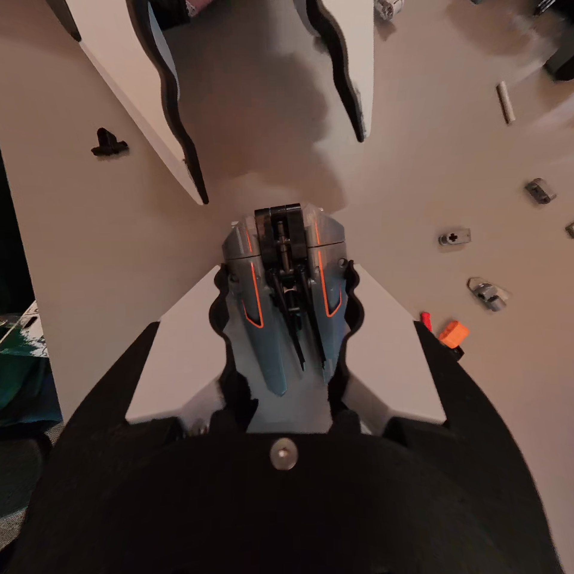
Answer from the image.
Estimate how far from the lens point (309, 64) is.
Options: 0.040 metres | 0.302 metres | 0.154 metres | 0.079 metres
0.154 metres
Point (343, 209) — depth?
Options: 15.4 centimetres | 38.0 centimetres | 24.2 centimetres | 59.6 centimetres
15.4 centimetres
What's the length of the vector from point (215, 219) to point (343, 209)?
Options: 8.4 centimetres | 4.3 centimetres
8.4 centimetres
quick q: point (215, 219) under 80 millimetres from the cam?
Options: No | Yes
No
